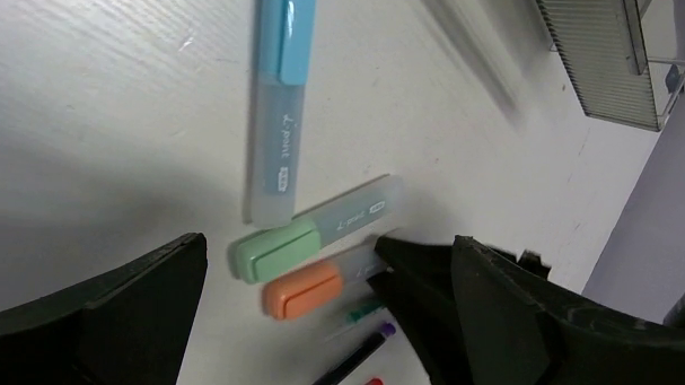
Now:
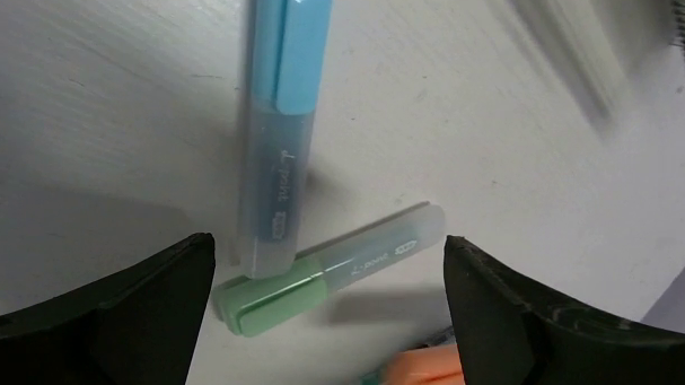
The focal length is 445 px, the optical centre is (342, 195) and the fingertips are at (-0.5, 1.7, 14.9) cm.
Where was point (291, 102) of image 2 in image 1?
[291, 75]
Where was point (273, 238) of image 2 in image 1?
[279, 191]
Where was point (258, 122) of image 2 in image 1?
[265, 93]
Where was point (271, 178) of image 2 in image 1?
[276, 139]
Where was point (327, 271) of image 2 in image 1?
[319, 225]
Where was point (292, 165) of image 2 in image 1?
[292, 127]
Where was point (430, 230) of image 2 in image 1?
[394, 194]
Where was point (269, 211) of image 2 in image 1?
[275, 167]
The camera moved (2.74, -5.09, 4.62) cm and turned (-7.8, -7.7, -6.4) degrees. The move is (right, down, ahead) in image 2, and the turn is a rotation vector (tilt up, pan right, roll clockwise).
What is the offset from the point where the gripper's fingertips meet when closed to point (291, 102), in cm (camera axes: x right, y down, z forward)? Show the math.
Match in image 1: (291, 75)
Lens distortion: small
With the camera's turn undone = (291, 75) rotated by (7.8, 7.7, 6.4) degrees = (368, 6)
Shift in y = 6 - 102 = -96 px
Pixels from centre = 6 - 195 = -189 px
Depth = (focal length × move down - pixels from centre × move ahead) / shift = (445 × (-5.09) - (-189) × 4.62) / (-96) = (-2265.05 - (-873.18)) / (-96) = -1391.87 / (-96) = 14.5 cm
Right of the camera = (x - centre x) × depth / focal length = (291 - 342) × 14.5 / 445 = -1.7 cm
Down from the camera = (y - centre y) × depth / focal length = (102 - 195) × 14.5 / 445 = -3.0 cm
From the fingertips = (right, down, depth) - fingertips = (-1.7, -3.0, 14.5) - (-0.5, 1.7, 14.9) = (-1.2, -4.7, -0.4) cm
Is that point where the fingertips would close? no
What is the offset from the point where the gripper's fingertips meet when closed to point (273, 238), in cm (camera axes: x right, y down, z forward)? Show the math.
Match in image 1: (279, 191)
Lens distortion: small
With the camera's turn undone = (279, 191) rotated by (7.8, 7.7, 6.4) degrees = (343, 127)
Shift in y = 127 - 238 = -111 px
Pixels from centre = 127 - 195 = -68 px
Depth = (focal length × move down - pixels from centre × move ahead) / shift = (445 × (-5.09) - (-68) × 4.62) / (-111) = (-2265.05 - (-314.16)) / (-111) = -1950.89 / (-111) = 17.6 cm
Right of the camera = (x - centre x) × depth / focal length = (273 - 342) × 17.6 / 445 = -2.7 cm
Down from the camera = (y - centre y) × depth / focal length = (238 - 195) × 17.6 / 445 = 1.7 cm
From the fingertips = (right, down, depth) - fingertips = (-2.7, 1.7, 17.6) - (-0.5, 1.7, 14.9) = (-2.2, 0.0, 2.7) cm
Is that point where the fingertips would close? no
